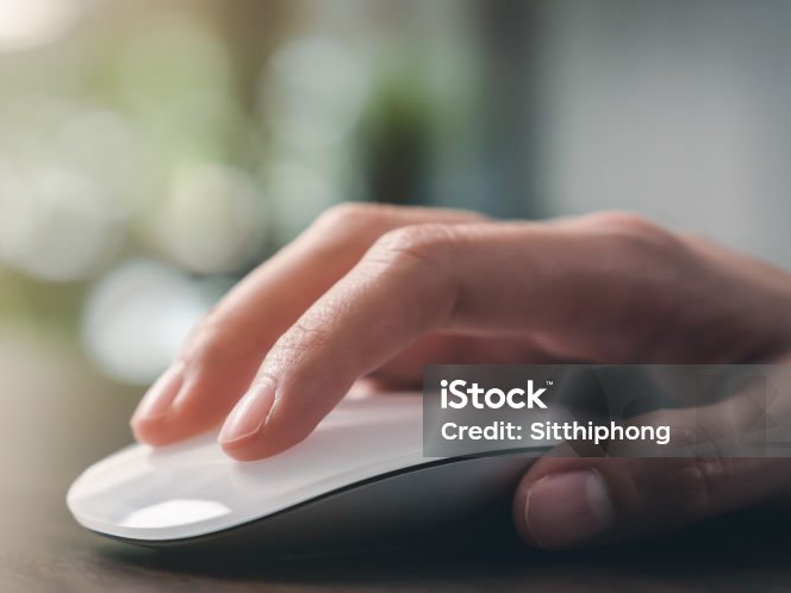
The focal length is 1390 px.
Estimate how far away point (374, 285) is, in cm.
28.3
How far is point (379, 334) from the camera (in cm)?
27.9
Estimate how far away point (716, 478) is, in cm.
27.0
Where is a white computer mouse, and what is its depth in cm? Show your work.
Pixel: (298, 485)
Opposite edges: (67, 504), (533, 460)
Apparent size = √((533 - 67)² + (504 - 460)²) = 468 px
Actual size ≈ 8.8 cm
Depth = focal length × actual size / apparent size = 1390 × 8.8 / 468 = 26.1 cm
